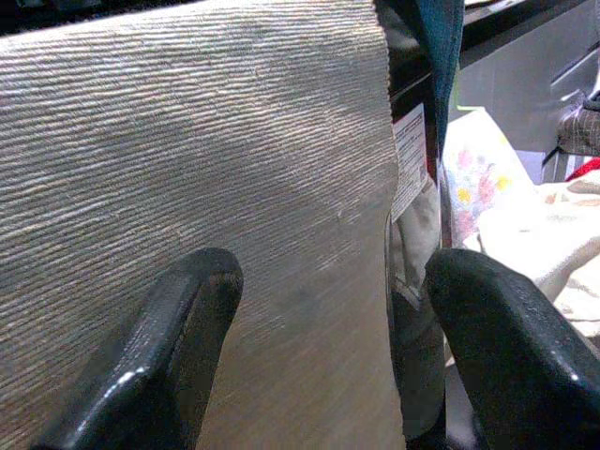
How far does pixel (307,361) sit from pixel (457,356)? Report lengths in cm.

Around 8.4 cm.

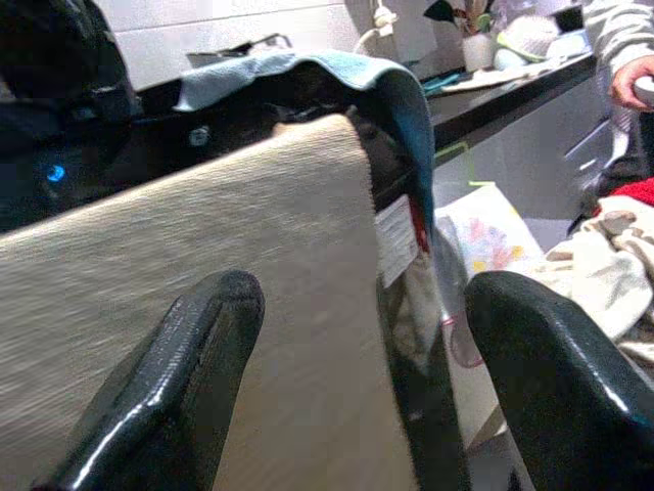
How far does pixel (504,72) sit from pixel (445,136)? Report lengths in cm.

Around 63.5 cm.

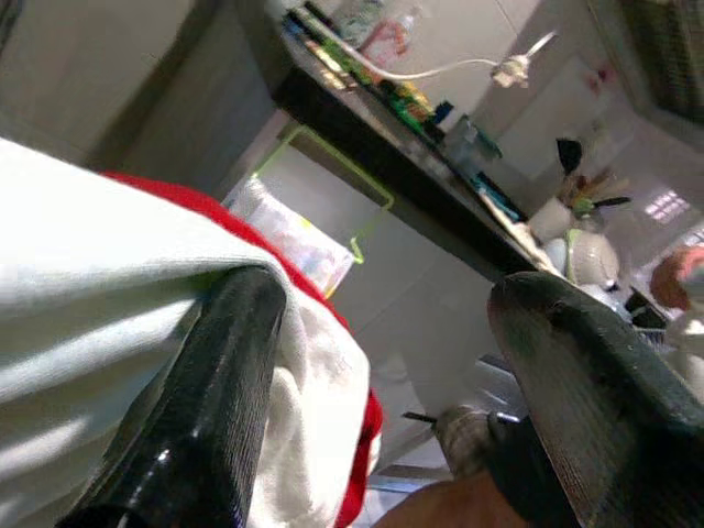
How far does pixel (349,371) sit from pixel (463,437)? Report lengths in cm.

Around 99.2 cm.

